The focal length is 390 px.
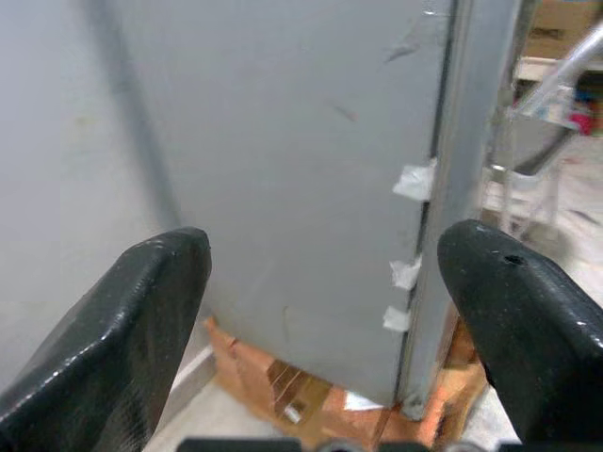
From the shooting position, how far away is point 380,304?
50.5cm

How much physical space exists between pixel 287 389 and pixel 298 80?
0.674m

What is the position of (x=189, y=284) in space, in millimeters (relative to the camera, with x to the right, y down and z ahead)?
(-26, 13, 87)

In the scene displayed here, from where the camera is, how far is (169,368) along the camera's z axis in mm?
76

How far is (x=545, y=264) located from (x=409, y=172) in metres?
0.322

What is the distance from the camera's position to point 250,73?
423 millimetres

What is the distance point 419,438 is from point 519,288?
806 millimetres

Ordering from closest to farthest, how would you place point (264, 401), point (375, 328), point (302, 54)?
point (302, 54)
point (375, 328)
point (264, 401)

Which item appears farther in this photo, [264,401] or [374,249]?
[264,401]

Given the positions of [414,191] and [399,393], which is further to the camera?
[399,393]

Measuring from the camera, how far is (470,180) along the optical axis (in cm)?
37.0

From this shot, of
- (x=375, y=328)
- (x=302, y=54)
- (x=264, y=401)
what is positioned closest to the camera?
(x=302, y=54)

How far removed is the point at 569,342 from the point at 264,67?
0.404 meters

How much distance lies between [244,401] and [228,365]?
0.104 m

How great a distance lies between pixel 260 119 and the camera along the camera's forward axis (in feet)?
1.477

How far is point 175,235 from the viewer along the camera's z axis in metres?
0.089

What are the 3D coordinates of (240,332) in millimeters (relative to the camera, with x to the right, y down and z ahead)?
(-126, 217, 775)

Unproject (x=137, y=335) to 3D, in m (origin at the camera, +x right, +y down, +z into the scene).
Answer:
(-0.027, 0.018, 0.062)

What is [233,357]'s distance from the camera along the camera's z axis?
2.752ft

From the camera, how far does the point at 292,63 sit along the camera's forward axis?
1.273ft

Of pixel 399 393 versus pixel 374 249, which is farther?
pixel 399 393

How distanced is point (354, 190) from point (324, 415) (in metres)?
0.495

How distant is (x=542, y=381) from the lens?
0.065 m
